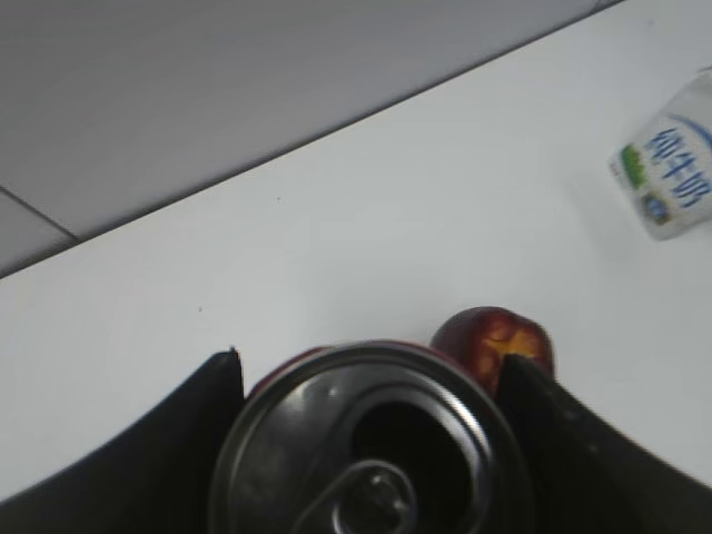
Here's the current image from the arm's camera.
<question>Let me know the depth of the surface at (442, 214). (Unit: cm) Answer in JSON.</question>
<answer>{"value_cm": 37.7}</answer>
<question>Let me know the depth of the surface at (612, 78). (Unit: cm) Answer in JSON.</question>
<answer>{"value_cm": 41.5}</answer>
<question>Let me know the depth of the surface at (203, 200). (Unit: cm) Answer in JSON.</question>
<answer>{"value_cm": 37.0}</answer>
